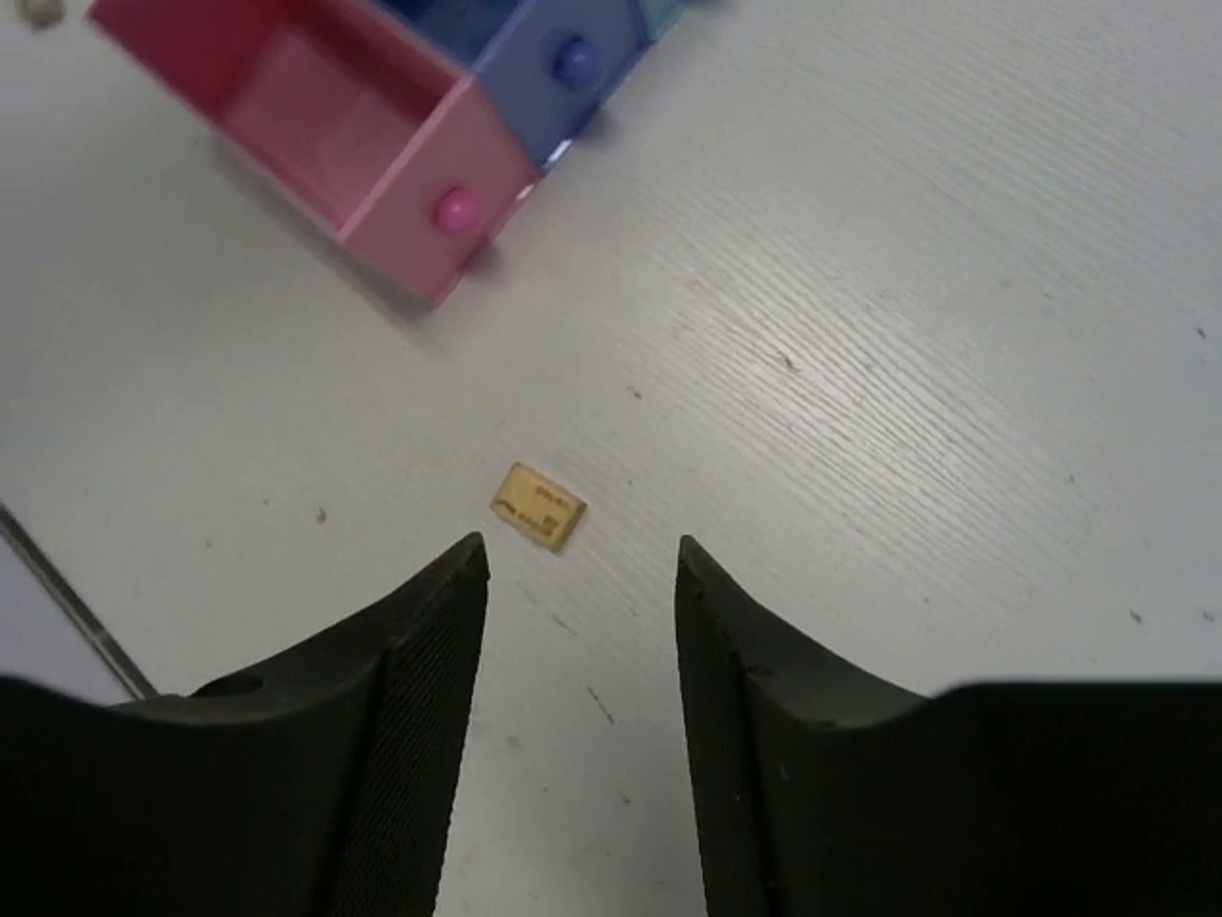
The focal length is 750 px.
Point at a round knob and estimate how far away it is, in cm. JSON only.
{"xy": [579, 62], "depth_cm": 28.3}
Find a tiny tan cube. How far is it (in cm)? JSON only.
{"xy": [531, 501], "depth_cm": 30.0}
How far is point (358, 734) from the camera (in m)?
0.073
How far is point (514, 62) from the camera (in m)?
0.265
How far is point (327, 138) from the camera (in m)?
0.352
